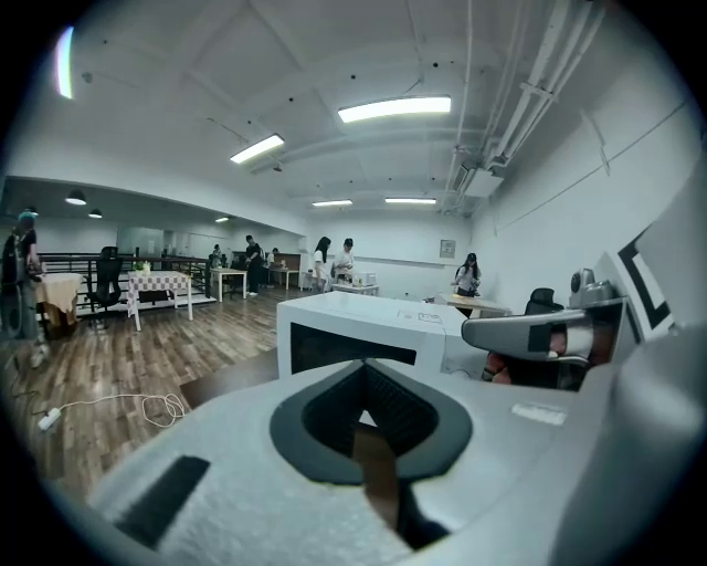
Please identify which of pixel (210, 216) and pixel (224, 237) is nearest the camera.
The closer one is pixel (210, 216).

How far back from the lens is pixel (309, 328)?
Around 0.34 m.

I'd like the distance from the camera to pixel (512, 318).
0.10 m.

Are the camera and pixel (373, 156) separated by more than 4 m? (yes/no)
No

How far back from the lens is pixel (340, 159)?
Around 3.19 m.

